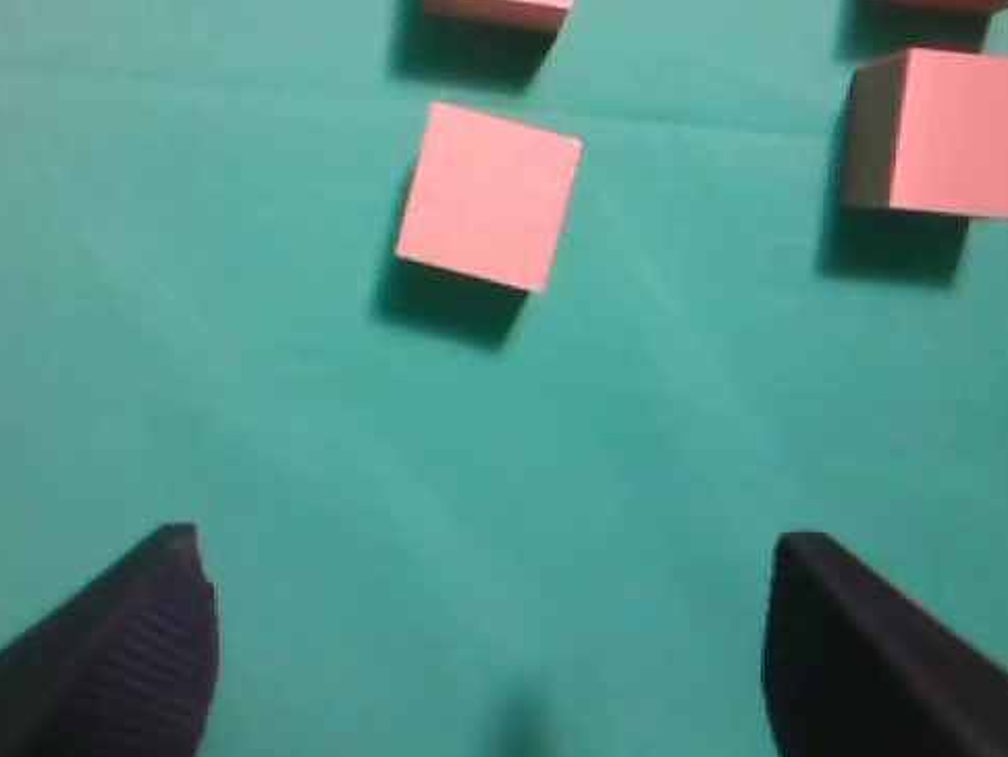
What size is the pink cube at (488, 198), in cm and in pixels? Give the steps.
Physical size: about 3.1 cm
Edge pixels: (468, 275), (509, 121)
Apparent size = sqrt((509 - 468)^2 + (275 - 121)^2) = 159 px
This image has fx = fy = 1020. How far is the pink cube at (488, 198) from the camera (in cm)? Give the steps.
Distance = focal length * physical size / apparent size = 1020 * 3.1 / 159 = 19.9 cm
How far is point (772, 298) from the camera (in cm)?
22.7
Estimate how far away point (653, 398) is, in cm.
22.9
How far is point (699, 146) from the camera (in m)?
0.224
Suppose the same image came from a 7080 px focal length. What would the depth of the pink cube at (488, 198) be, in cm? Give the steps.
Distance = focal length * physical size / apparent size = 7080 * 3.1 / 159 = 138.0 cm
